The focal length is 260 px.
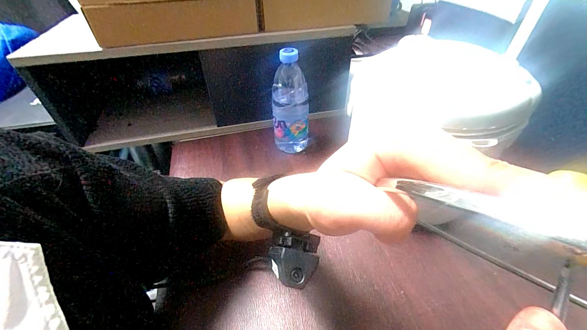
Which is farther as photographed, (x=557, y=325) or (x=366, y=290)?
(x=366, y=290)

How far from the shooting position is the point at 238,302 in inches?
13.16

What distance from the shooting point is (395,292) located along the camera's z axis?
343 mm

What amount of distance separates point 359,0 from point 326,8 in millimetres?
78

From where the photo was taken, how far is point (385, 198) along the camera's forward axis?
0.351 feet

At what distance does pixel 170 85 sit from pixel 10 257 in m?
0.51

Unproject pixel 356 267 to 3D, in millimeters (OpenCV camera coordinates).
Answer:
(90, 146, 369)

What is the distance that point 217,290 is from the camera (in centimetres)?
34.3

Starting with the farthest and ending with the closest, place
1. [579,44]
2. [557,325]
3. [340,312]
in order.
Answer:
[579,44] → [340,312] → [557,325]

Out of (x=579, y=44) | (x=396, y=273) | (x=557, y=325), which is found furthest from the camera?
(x=579, y=44)

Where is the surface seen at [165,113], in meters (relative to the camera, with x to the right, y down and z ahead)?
(-0.318, -0.129, 0.644)

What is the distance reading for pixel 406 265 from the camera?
1.209 feet

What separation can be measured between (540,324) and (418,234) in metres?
0.31

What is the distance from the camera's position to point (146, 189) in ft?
0.92

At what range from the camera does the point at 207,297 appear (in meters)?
0.34

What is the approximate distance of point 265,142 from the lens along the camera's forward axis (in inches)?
23.48

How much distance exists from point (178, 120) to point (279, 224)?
0.55 m

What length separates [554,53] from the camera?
45.6 cm

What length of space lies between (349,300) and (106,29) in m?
0.58

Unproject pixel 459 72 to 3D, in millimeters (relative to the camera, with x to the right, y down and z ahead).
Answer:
(248, -138, 388)

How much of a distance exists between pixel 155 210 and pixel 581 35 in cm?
70.1

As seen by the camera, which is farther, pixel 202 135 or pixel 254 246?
pixel 202 135

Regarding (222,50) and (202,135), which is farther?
(202,135)
